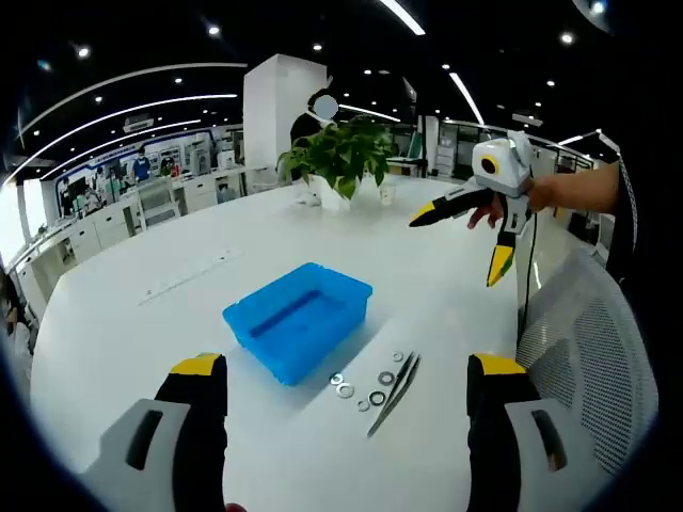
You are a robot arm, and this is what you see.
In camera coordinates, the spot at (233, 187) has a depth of 142.1 inches.
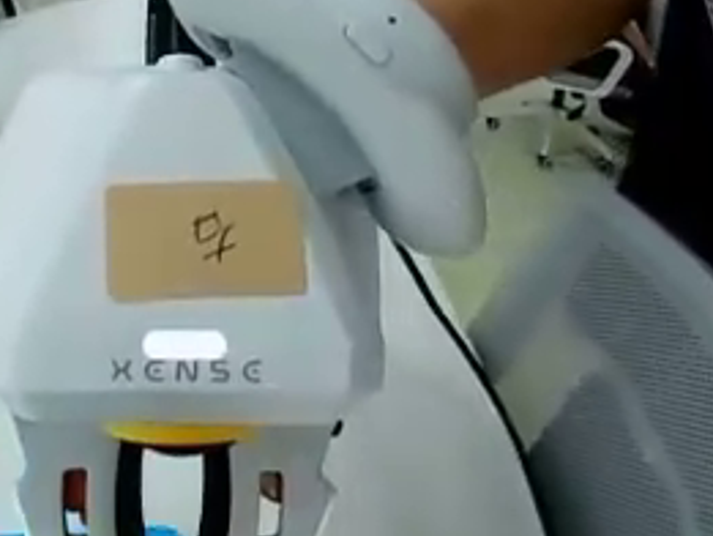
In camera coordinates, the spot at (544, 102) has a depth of 105.8 inches.
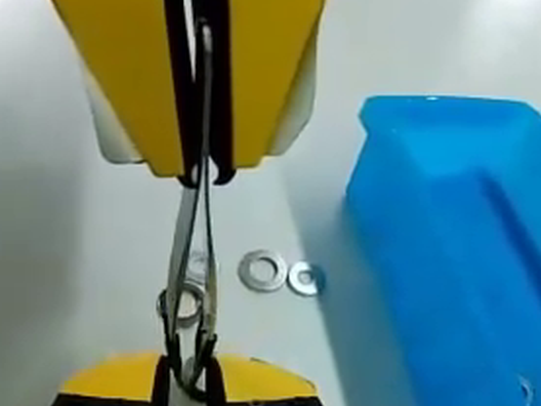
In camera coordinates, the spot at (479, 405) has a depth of 4.1 inches.
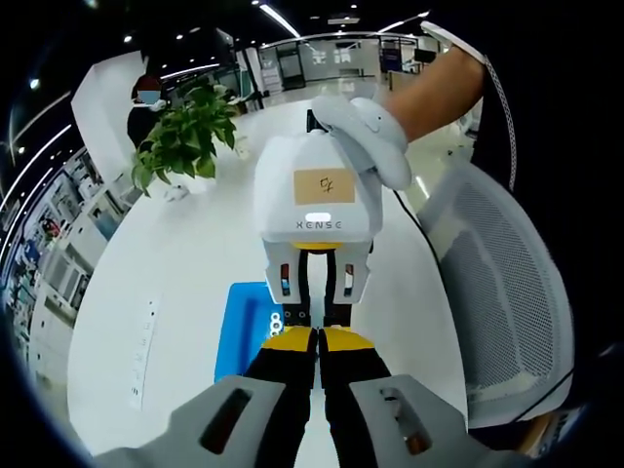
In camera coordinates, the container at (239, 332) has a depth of 11.1 inches.
